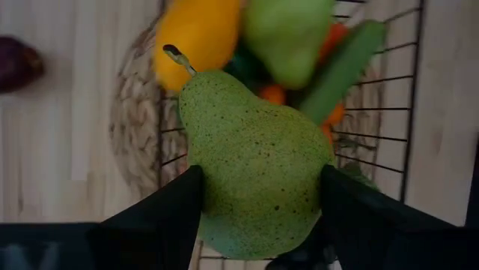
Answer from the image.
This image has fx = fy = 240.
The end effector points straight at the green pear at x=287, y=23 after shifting 2.5 centimeters right and 7.4 centimeters up.
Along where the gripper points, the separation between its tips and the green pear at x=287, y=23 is 10.8 centimeters.
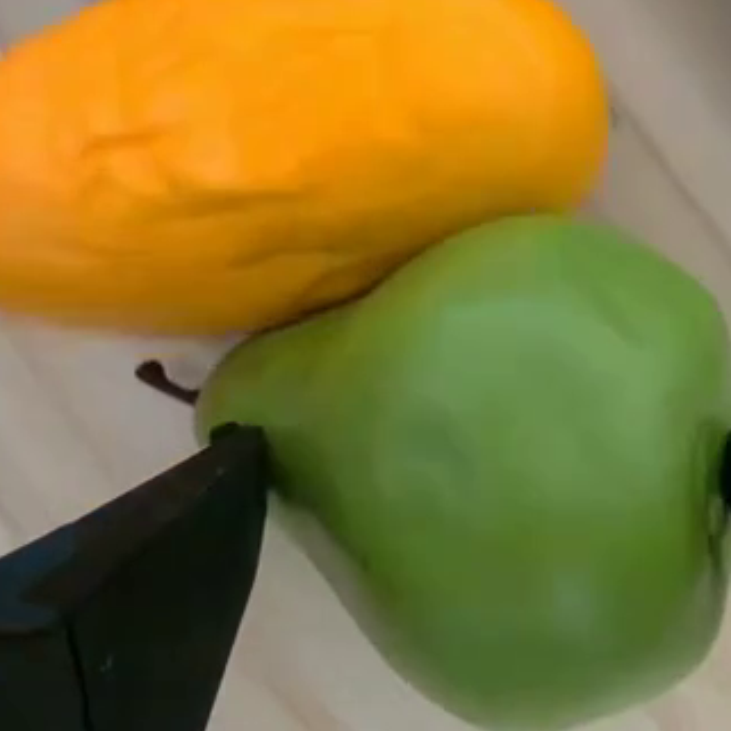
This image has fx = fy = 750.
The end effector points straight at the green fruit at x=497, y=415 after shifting 0.4 centimeters left and 1.6 centimeters up.
